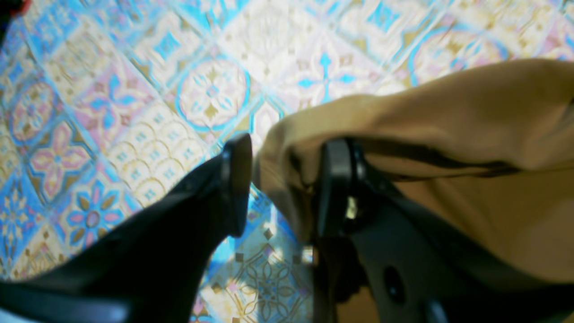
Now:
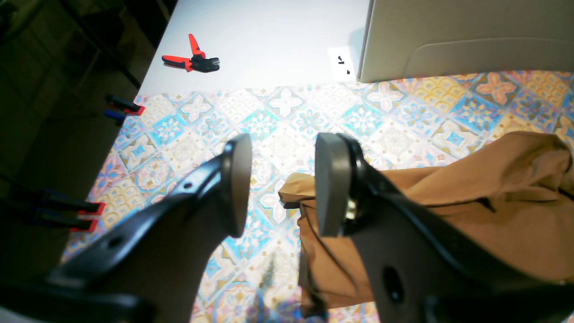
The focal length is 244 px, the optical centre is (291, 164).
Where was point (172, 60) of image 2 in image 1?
out of view
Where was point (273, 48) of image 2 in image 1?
out of view
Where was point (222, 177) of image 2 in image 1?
on the gripper
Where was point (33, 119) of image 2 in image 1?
out of view
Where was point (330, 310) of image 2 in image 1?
out of view
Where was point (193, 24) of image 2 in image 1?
out of view
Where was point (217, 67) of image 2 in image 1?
out of view
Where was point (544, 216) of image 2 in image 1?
out of view
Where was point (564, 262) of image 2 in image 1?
out of view
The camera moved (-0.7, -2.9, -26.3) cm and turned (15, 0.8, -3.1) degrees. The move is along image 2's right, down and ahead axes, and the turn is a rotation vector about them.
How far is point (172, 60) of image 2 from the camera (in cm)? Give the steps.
Same point in image 1: out of view, so can't triangulate
Estimated depth ≈ 74.5 cm
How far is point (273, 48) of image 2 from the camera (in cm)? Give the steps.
Same point in image 1: out of view, so can't triangulate
Estimated depth ≈ 74.6 cm
